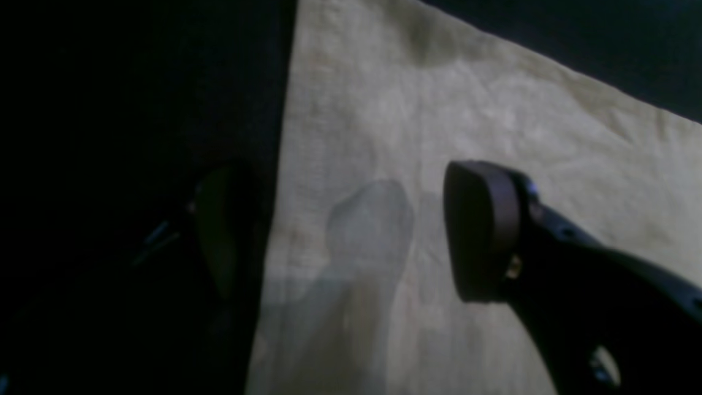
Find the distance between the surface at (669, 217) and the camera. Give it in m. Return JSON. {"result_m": 0.182}
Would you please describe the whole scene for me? The photo is dimly lit and shows a pale, greyish-beige piece that looks like fabric lying against a very dark background. Two dark gripper fingers reach in, one at the right and one barely visible at the left, and a soft shadow falls on the pale surface.
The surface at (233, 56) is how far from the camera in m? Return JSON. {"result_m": 0.107}
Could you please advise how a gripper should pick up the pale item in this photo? Pinch an edge or fold gently.
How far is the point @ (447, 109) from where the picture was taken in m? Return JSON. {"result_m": 0.132}
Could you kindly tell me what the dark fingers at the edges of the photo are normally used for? Grasping and holding objects.
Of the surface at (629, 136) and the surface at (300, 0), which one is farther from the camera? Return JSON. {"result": "surface at (629, 136)"}
